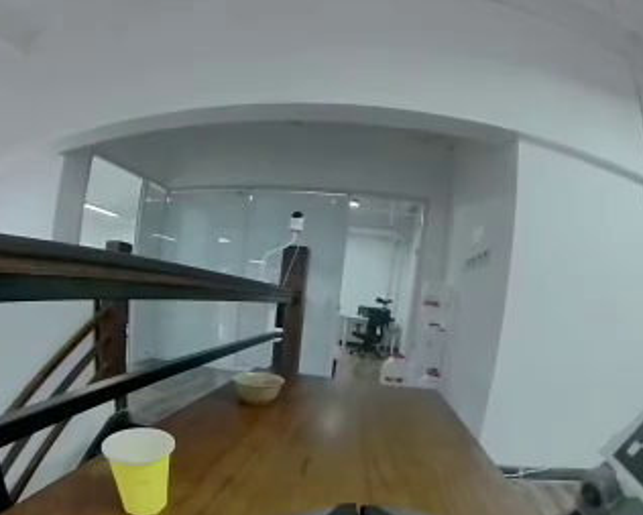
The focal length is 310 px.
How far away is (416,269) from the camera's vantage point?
3481 millimetres

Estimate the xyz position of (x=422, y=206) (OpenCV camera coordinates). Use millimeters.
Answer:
(1150, -627, 3574)

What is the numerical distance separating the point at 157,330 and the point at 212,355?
373.5 cm

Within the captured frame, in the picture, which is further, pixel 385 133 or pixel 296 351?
pixel 385 133

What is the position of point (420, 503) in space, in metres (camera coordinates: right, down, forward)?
(0.120, 0.296, 0.281)

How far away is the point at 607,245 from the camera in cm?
153.5

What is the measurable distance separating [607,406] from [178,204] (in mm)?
5095

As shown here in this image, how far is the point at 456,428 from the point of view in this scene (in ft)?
1.773

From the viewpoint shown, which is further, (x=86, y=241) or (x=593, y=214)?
(x=86, y=241)

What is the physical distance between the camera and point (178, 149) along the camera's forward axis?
12.439 feet

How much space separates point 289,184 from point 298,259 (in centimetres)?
218.6

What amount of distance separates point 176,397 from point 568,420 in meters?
3.197

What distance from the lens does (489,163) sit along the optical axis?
2.244 m

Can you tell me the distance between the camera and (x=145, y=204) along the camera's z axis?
3.894m

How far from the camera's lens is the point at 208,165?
13.041 feet

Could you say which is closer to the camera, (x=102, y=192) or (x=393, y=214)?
(x=102, y=192)

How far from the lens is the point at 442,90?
1.799 m
